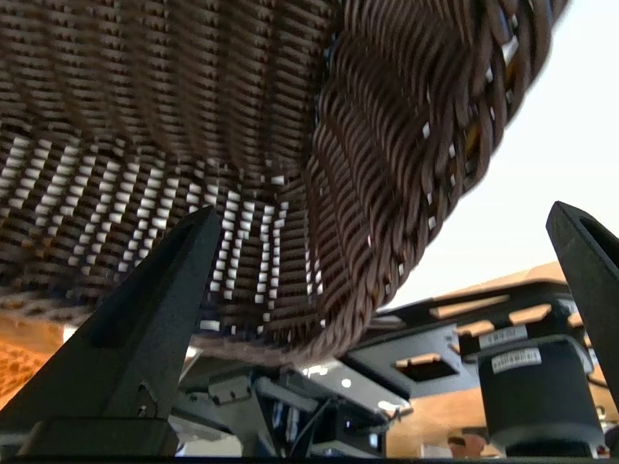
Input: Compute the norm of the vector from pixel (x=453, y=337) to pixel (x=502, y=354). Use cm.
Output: About 4.2 centimeters.
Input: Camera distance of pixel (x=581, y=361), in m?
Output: About 0.312 meters.
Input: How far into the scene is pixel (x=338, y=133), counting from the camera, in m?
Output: About 0.194 meters.
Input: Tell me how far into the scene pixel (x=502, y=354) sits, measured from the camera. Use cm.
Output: About 33.4 centimeters.
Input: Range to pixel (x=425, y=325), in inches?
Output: About 14.0 inches.
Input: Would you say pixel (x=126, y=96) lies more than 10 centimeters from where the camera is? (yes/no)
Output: Yes.
